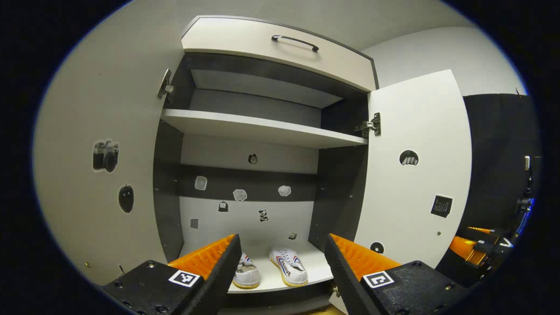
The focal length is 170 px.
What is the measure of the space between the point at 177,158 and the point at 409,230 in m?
0.612

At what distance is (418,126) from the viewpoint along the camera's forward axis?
9.67 inches

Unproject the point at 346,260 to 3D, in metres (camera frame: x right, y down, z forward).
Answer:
(0.044, 0.079, 0.090)

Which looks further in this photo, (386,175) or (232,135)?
(232,135)

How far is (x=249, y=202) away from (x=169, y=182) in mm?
278

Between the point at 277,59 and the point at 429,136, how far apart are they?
1.171 ft

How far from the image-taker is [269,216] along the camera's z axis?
57.9cm

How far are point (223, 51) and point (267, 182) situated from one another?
1.503 ft

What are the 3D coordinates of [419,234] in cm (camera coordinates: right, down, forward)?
(25.8, 16.2, 20.5)

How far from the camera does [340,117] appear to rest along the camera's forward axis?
1.691 ft

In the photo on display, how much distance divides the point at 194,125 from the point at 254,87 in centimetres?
24.3

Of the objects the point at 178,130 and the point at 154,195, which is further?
the point at 178,130

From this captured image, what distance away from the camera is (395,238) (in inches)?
10.10

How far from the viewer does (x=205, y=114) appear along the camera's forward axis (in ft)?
0.949

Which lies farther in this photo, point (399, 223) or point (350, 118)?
point (350, 118)

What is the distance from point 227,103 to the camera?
537 mm

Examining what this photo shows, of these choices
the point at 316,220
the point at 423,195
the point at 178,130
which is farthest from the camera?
the point at 316,220

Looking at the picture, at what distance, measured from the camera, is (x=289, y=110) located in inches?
23.76

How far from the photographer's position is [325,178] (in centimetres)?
57.0

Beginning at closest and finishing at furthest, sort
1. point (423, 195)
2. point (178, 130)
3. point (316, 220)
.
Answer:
point (423, 195) < point (178, 130) < point (316, 220)

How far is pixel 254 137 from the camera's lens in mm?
477

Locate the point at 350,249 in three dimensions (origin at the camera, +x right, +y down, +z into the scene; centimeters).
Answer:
(5.3, 7.9, 10.5)

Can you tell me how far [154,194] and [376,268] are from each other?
352 mm
